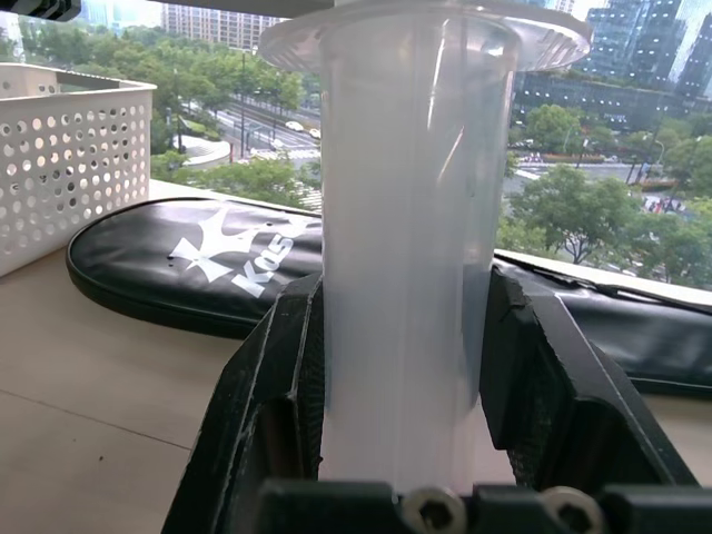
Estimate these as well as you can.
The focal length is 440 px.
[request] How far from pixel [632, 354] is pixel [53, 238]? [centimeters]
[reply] roughly 43.9 cm
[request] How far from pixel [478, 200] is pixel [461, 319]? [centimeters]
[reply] roughly 2.2 cm
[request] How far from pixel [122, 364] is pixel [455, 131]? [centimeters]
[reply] roughly 26.4 cm
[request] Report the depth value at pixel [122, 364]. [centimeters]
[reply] roughly 26.8 cm
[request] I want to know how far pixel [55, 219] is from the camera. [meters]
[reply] roughly 0.348 m
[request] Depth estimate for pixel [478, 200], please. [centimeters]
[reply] roughly 7.7 cm
